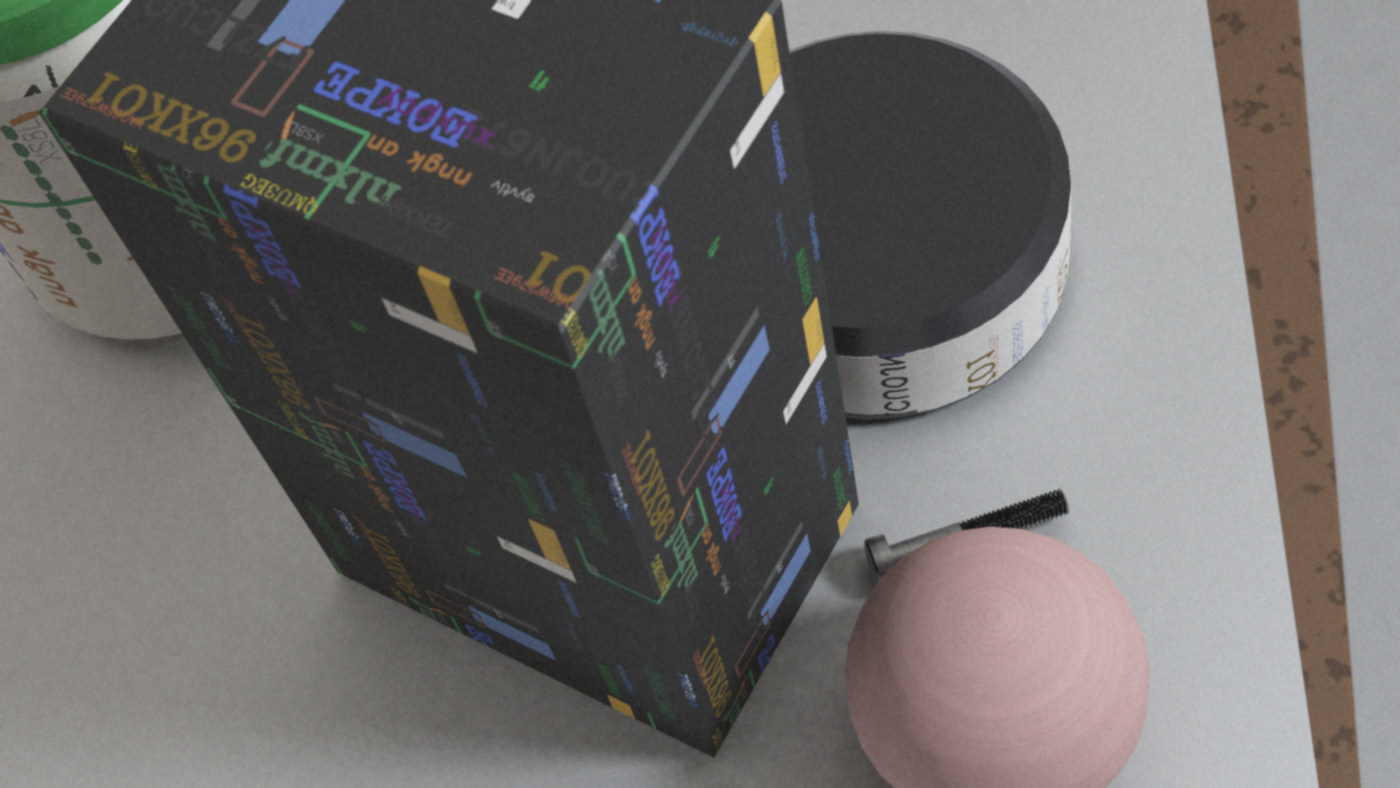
Of the bolt located at <1000, 518> and the ball located at <997, 667>, the one nearer the lens is the ball.
Of the box located at <503, 309> and the can located at <930, 215>, the one nearer the lens is the box.
Of point <617, 164> and point <1266, 545>, the one nearer the lens is point <617, 164>.
Of point <337, 175> and point <807, 642>, the one nearer the lens is point <337, 175>.
Of point <316, 501> and point <701, 472>, the one nearer the lens is point <701, 472>.
The distance from the camera to point <1011, 762> is 14.8 in.
Measured point to point, the bolt located at <1000, 518> and the box located at <503, 309> are 6.9 in apart.
